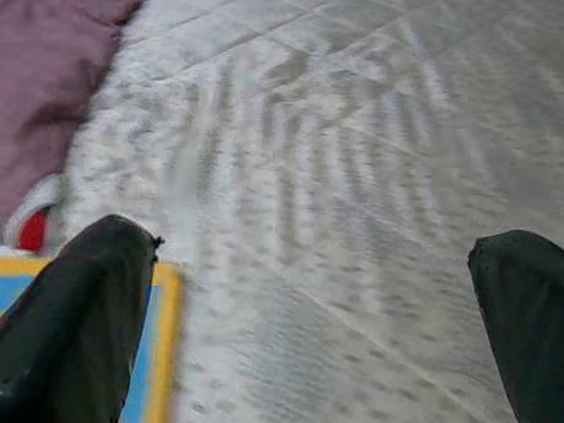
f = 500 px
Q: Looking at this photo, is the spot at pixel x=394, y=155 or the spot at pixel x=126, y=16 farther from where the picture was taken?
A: the spot at pixel x=126, y=16
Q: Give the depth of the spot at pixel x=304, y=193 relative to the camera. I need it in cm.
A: 44.9 centimeters
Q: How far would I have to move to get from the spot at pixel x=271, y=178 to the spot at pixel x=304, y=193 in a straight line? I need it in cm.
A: 3.5 centimeters
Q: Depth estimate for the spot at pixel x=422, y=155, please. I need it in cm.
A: 49.5 centimeters
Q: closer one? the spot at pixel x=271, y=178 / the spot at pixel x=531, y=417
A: the spot at pixel x=531, y=417
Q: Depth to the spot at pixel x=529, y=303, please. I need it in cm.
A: 8.1 centimeters
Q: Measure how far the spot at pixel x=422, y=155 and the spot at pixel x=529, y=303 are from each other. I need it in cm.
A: 43.1 centimeters
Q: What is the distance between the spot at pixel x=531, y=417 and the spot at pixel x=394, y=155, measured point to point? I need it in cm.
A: 42.6 centimeters
